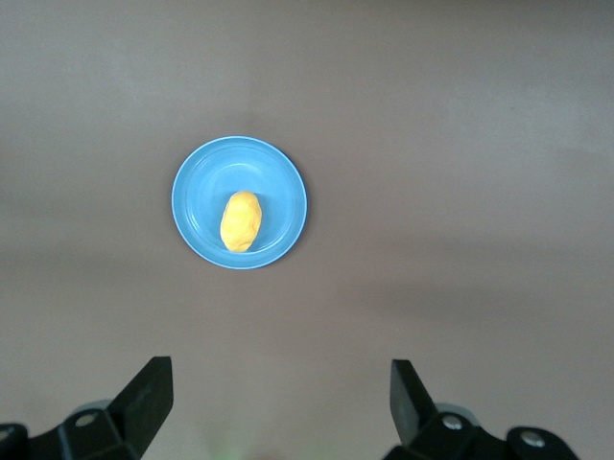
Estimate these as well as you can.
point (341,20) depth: 0.516 metres
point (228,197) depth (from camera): 0.563 metres
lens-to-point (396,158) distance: 0.557 metres
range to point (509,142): 0.553 metres
